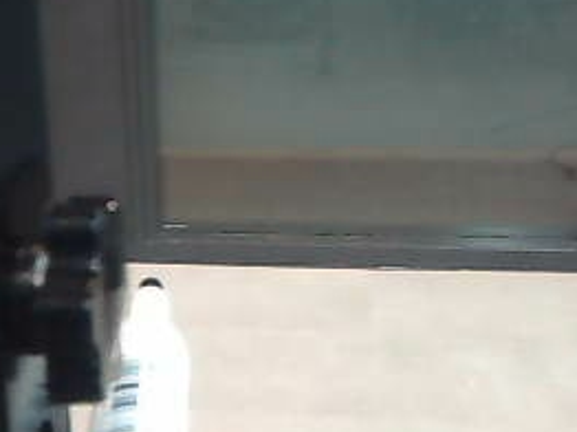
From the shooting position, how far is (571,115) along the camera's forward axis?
2.194 meters

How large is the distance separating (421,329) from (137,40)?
82.1 cm

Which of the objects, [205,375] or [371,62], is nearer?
[205,375]

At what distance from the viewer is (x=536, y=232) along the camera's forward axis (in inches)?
90.17

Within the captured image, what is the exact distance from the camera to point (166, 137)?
7.158ft

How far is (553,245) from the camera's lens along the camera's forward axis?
89.48 inches

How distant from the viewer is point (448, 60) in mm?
2137

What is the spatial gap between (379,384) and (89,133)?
2.698ft

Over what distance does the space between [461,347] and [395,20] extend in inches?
26.61

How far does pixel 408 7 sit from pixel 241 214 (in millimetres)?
569

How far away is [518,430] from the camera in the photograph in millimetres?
1697

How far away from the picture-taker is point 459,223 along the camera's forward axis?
2.278 meters

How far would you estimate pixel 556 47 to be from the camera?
2136mm

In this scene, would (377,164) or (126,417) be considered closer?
(126,417)

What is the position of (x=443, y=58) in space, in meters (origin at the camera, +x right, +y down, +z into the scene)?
(0.319, -0.326, 2.135)

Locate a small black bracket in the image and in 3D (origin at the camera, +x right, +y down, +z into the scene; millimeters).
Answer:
(53,289), at (-23, 7, 98)

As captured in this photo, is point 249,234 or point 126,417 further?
point 249,234

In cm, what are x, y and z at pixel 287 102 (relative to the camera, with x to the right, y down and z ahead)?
(-0.3, -24.2, 215.9)
